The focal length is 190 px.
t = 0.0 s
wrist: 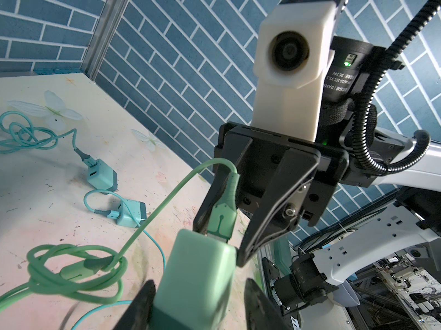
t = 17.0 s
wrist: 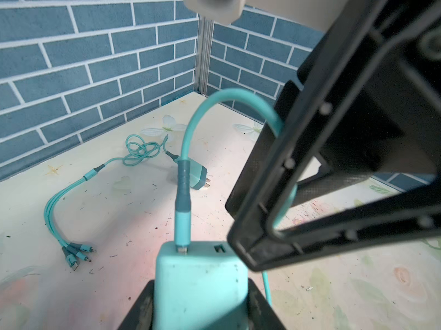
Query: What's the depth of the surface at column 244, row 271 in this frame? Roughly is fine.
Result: 0.08 m.
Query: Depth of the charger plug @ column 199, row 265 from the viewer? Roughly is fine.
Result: 0.08 m.
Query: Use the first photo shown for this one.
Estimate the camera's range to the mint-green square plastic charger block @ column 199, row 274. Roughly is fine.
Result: 0.08 m.
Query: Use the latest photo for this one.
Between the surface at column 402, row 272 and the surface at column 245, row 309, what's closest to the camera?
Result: The surface at column 245, row 309.
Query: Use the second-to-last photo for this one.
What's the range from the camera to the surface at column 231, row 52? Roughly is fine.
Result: 0.56 m.
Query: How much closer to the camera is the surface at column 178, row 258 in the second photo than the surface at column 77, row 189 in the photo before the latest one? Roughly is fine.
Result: 0.20 m.
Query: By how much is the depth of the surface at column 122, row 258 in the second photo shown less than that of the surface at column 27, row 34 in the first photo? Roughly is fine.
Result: 0.10 m.
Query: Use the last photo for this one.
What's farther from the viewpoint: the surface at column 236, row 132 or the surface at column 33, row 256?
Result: The surface at column 236, row 132.
